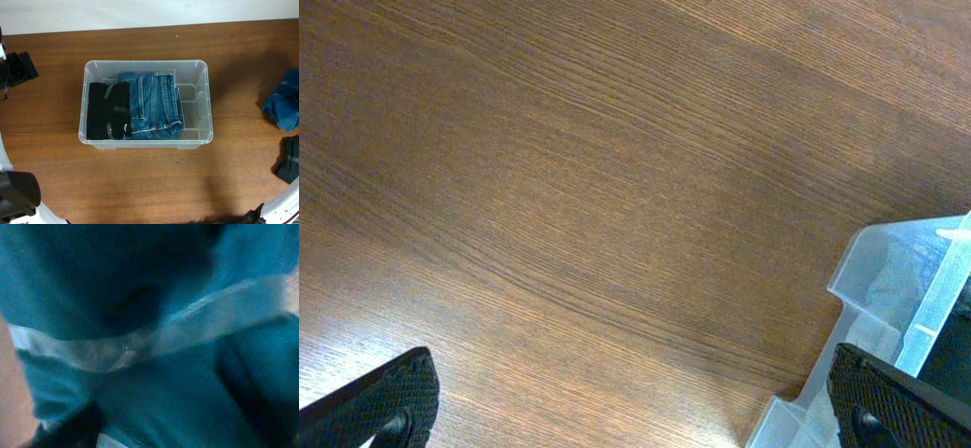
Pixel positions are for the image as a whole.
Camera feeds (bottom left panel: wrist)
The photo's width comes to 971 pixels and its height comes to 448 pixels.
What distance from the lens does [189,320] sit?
0.326 feet

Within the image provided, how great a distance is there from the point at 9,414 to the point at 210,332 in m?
0.237

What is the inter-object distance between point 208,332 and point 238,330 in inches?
0.54

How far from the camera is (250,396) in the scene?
0.270ft

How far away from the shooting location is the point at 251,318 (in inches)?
3.49

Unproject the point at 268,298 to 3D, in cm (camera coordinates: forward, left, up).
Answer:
(8.6, -5.3, 1.7)

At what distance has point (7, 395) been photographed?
218mm

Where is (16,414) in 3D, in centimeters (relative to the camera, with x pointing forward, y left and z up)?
(22.1, 13.8, -8.2)

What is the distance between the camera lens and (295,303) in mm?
87

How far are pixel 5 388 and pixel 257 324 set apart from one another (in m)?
0.238

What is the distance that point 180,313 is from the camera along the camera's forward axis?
3.96 inches

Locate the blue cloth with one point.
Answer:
[155, 280]

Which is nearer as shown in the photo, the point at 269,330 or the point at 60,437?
the point at 60,437

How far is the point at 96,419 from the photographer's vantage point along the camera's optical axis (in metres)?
0.083

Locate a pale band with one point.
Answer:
[155, 339]

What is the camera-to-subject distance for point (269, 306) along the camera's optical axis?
0.087 meters

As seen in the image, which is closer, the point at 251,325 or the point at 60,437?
the point at 60,437

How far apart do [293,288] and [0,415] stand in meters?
0.293
